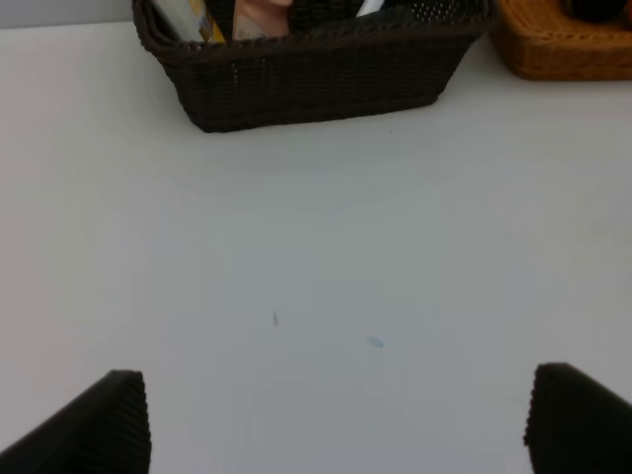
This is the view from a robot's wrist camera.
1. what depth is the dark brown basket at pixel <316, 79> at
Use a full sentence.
The distance between the lens and the dark brown basket at pixel <316, 79> is 39.8 cm.
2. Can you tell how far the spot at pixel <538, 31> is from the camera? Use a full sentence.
The spot at pixel <538, 31> has a depth from the camera of 44.4 cm.
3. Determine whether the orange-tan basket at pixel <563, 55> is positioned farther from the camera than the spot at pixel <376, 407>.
yep
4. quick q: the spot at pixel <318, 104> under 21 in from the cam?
yep
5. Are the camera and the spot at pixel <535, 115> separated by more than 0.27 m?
yep
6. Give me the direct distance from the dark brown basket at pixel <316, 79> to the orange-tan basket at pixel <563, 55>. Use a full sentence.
The segment joining the dark brown basket at pixel <316, 79> and the orange-tan basket at pixel <563, 55> has a length of 19.5 cm.
